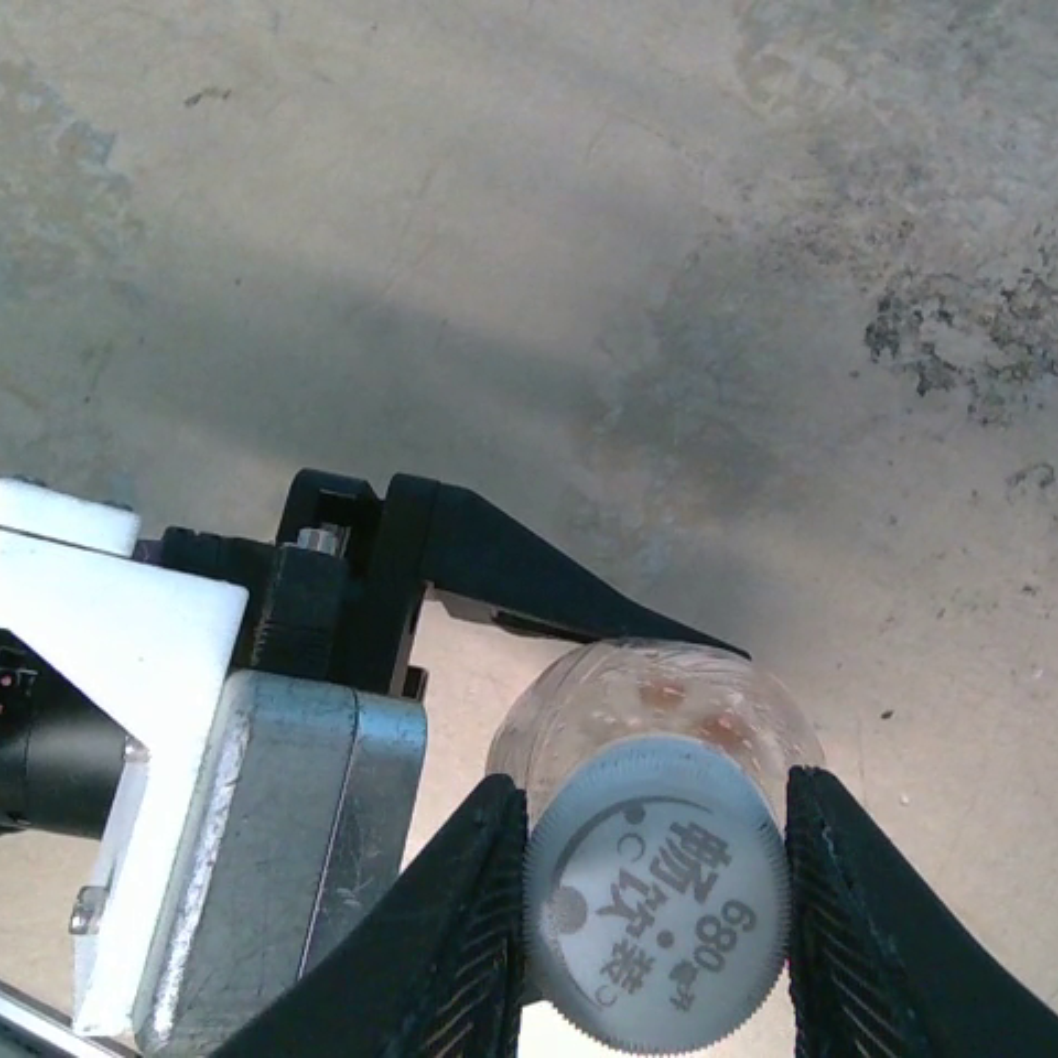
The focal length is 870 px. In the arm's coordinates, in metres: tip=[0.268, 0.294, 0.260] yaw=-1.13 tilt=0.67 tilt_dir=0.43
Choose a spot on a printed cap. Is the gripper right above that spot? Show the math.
Printed cap: at (660, 893)
Going straight down, the gripper lands at: (659, 818)
Error right in the picture ≈ 0.000 m
Error up in the picture ≈ -0.008 m
Picture right, in the arm's axes = (cos(yaw), sin(yaw)) = (cos(-1.13), sin(-1.13)) = (0.427, -0.904)
Picture up, in the arm's axes = (-sin(yaw), cos(yaw)) = (0.904, 0.427)
Move = error right * picture right + error up * picture up = 0.000 * (0.427, -0.904) + (-0.008) * (0.904, 0.427) = (-0.007, -0.003) m
Goal = tip + move = (0.268, 0.294) + (-0.007, -0.003) = (0.261, 0.291) m
Length of the move = sqrt((-0.007)^2 + (-0.003)^2) = 0.008 m
Lined up (within 0.02 m)? 0.008 < 0.02, so yes
